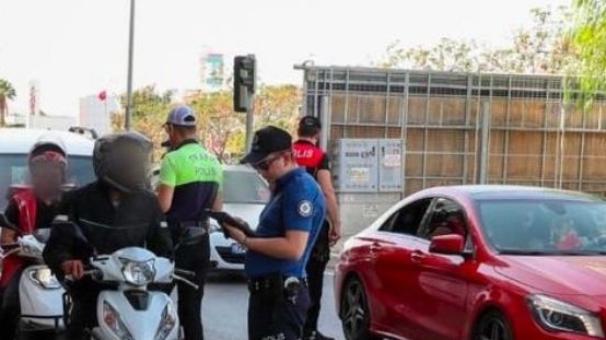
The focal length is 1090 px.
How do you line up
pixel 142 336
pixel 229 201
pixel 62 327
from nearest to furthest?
pixel 142 336
pixel 62 327
pixel 229 201

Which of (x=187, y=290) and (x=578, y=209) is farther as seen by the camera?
(x=578, y=209)

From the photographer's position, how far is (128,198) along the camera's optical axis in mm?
5457

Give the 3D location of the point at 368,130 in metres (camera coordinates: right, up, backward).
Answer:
(1.04, 0.63, -17.89)

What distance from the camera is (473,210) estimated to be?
26.1ft

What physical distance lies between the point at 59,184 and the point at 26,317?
0.92 meters

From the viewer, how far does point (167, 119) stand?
7.46 m

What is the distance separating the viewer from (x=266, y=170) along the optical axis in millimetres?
5445

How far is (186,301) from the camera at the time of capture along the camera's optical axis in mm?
6669

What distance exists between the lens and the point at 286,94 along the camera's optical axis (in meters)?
42.5

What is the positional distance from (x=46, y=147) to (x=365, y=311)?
3.06 meters

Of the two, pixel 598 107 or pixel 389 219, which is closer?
pixel 389 219

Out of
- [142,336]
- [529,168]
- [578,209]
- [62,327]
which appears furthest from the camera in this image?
[529,168]

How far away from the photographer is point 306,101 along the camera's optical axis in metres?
17.5

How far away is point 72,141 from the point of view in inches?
384

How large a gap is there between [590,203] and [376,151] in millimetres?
9363

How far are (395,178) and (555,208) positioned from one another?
31.8 ft

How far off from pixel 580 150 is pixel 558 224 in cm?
904

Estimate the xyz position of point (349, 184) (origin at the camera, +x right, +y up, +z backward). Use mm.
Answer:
(736, -232, -17788)

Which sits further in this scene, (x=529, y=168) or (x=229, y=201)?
(x=529, y=168)

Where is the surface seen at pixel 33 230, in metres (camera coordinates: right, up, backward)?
(-1.78, -0.40, -7.09)

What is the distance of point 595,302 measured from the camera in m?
6.66

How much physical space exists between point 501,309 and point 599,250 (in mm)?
1083
